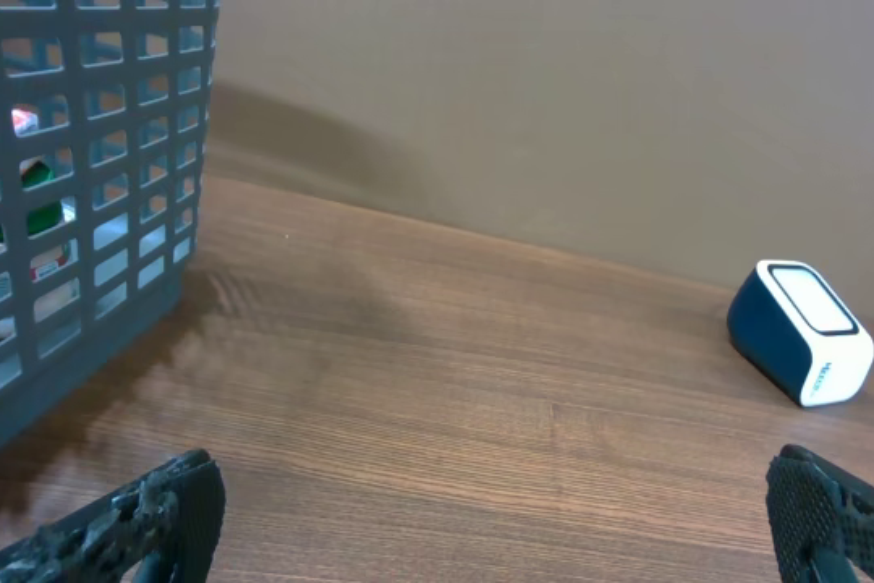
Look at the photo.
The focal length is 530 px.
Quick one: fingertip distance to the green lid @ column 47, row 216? 10.1 inches.
